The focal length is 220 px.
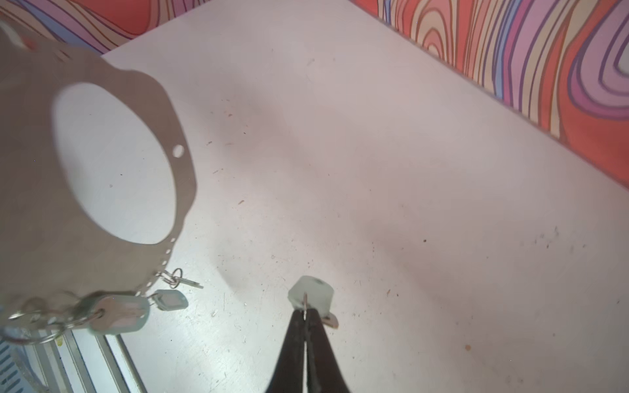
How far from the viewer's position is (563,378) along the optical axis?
0.886 ft

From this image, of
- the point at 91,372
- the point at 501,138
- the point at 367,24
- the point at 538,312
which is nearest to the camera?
the point at 91,372

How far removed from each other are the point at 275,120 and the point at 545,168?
1.564 feet

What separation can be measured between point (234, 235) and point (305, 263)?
0.112 m

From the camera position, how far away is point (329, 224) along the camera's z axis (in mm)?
335

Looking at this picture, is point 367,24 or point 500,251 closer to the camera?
point 500,251

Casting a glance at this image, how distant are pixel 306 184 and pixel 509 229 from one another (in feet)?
1.050

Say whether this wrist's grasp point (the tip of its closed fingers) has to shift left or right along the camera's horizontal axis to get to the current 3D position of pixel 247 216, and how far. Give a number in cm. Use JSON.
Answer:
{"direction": "left", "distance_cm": 8.3}

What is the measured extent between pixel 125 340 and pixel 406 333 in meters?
0.359

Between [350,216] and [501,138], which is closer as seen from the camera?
[350,216]

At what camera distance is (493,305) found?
0.298 meters

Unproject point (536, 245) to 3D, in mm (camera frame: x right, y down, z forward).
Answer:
(352, 69, 329)

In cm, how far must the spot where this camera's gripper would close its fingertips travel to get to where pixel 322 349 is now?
2.6

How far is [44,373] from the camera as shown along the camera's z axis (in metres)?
0.262

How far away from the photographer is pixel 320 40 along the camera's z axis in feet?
1.604

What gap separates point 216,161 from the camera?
373 millimetres

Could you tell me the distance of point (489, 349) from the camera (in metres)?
0.279

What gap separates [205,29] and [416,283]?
63.0 cm

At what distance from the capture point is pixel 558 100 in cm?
39.5

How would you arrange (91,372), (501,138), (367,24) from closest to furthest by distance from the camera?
(91,372) → (501,138) → (367,24)

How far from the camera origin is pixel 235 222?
0.335m

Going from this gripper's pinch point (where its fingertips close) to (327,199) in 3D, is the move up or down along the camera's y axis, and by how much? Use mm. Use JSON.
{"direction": "up", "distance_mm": 46}

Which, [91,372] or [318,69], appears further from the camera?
[318,69]

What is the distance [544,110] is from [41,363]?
0.858 m

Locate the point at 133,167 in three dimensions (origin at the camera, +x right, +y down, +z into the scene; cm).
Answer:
(-28.1, -4.5, 36.8)

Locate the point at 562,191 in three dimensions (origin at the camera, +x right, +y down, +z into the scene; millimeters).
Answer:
(429, -8, 363)

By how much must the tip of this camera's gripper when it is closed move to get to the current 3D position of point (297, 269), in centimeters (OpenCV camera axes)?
(-0.5, 4.7, 21.7)
